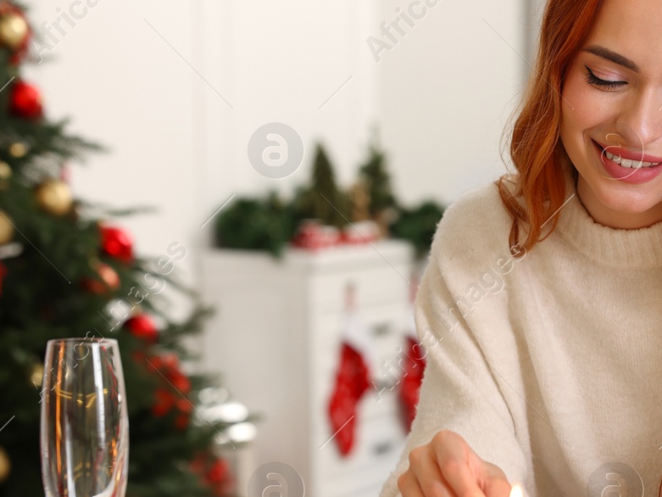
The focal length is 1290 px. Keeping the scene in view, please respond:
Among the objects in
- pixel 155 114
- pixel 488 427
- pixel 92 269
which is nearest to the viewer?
pixel 488 427

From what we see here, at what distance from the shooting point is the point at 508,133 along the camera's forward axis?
1.71 m

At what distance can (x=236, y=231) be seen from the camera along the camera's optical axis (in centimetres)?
478

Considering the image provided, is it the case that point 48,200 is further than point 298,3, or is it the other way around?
point 298,3

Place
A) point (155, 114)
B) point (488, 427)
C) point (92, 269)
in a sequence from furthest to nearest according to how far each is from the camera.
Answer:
1. point (155, 114)
2. point (92, 269)
3. point (488, 427)

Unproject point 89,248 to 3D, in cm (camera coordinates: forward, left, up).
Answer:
(280, 51, 0)

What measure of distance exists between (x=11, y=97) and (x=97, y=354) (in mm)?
1990

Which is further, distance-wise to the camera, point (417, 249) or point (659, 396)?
point (417, 249)

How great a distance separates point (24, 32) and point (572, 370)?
1.68 metres

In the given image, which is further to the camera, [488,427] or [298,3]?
[298,3]

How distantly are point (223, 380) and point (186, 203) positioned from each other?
2.14 ft

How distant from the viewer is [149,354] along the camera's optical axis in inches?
117

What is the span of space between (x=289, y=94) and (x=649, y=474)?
3.79 metres

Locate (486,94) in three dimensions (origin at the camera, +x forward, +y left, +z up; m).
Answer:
(5.67, -0.68, 0.68)

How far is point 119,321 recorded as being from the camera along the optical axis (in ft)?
9.92

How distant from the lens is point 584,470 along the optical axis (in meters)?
1.55

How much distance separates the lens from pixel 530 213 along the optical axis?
5.31 ft

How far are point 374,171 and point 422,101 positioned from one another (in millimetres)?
625

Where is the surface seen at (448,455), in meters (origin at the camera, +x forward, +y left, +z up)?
(1.11, -0.10, -0.18)

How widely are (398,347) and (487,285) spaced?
3.46 m

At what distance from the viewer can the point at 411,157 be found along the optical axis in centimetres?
569

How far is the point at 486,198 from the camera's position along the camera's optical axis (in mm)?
1670

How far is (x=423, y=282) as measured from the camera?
1.64 metres
